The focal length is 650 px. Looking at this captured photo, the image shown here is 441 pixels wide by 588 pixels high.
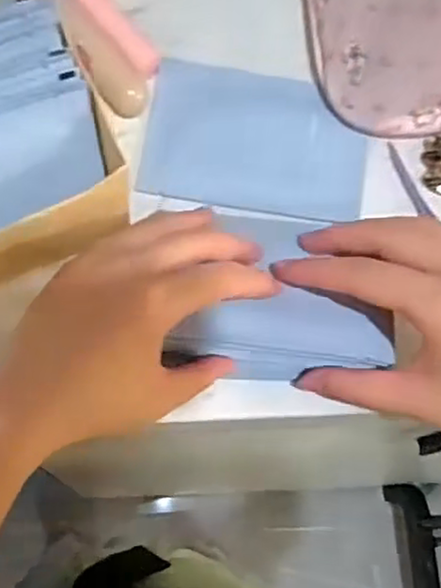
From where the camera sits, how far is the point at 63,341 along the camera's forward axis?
26.2 cm

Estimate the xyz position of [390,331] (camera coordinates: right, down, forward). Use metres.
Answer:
(0.079, 0.021, 0.333)

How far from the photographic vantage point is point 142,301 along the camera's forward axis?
27.1 centimetres

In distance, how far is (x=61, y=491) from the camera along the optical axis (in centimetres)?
129.4

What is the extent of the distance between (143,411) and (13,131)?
141 millimetres

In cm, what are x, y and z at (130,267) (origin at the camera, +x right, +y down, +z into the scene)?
(-3.9, -1.0, 28.6)

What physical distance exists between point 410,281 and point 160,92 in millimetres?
178

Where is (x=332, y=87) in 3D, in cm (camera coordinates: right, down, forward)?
(5.4, -10.1, 38.8)

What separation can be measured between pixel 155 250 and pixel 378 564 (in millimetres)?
1385

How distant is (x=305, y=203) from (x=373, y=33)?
0.258 ft

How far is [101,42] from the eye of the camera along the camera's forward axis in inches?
15.01

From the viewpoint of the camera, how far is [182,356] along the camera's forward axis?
1.093 feet

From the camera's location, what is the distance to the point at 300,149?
0.388 meters

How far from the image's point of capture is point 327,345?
334mm

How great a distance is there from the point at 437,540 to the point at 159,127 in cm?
113.8

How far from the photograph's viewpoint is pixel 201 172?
0.381m

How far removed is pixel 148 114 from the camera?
38.5 cm

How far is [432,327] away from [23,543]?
3.857 ft
